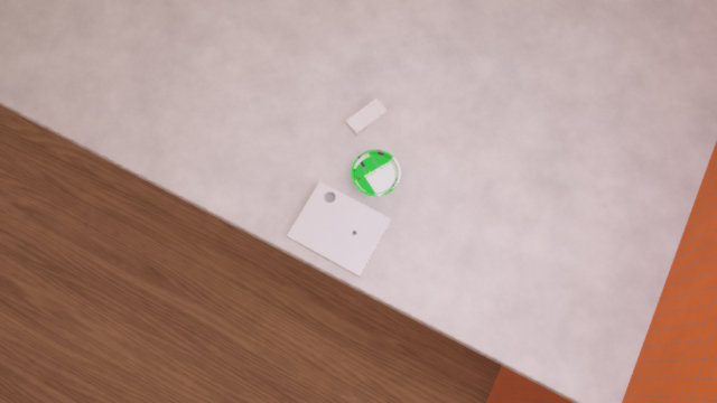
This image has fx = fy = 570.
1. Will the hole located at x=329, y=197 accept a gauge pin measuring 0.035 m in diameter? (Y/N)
N.
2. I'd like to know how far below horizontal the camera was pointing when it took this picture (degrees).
Roughly 73°.
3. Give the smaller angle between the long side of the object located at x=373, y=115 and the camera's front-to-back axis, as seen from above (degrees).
Roughly 51°.
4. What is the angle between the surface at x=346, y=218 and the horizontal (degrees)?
Roughly 0°.
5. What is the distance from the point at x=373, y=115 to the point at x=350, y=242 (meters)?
Roughly 0.218 m.
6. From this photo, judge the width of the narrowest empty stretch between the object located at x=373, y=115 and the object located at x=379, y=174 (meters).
Roughly 0.034 m.
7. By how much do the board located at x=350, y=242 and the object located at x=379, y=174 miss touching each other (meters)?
Roughly 0.017 m.
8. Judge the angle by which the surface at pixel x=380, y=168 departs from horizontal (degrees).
Roughly 0°.
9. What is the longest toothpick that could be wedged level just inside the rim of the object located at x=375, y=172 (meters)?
Roughly 0.073 m.
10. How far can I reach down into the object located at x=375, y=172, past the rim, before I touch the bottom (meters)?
Roughly 0.010 m.
